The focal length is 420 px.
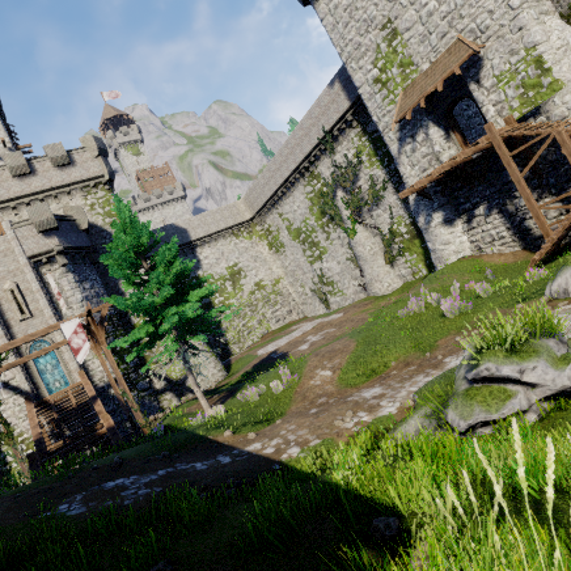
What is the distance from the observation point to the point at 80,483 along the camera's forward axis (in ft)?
36.7

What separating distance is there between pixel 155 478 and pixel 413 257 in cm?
2600

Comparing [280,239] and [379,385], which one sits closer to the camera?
[379,385]

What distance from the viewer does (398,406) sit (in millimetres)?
10929

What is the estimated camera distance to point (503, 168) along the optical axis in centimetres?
2112

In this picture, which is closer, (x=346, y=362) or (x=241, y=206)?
(x=346, y=362)

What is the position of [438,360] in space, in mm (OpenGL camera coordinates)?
(4798, -2380, -13240)

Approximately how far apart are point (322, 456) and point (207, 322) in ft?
40.3

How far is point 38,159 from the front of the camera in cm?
3326

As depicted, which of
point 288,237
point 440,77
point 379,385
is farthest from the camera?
point 288,237

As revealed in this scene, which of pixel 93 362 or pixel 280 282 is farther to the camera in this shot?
pixel 280 282

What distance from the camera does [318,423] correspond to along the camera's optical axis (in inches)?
467

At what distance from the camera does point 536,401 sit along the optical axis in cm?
709

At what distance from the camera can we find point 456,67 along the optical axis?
789 inches

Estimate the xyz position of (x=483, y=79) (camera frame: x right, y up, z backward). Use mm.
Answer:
(9501, 9865, -20057)

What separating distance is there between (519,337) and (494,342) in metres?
0.58

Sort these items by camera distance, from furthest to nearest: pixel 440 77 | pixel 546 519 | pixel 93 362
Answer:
1. pixel 93 362
2. pixel 440 77
3. pixel 546 519

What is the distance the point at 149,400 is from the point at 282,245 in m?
22.8

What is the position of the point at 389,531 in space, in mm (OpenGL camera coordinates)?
(1029, -2432, -4172)

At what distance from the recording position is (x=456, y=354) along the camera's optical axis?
13.0m

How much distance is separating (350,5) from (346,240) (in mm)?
18148

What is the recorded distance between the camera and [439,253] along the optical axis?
25389mm

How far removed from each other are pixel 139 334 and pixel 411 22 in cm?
2080
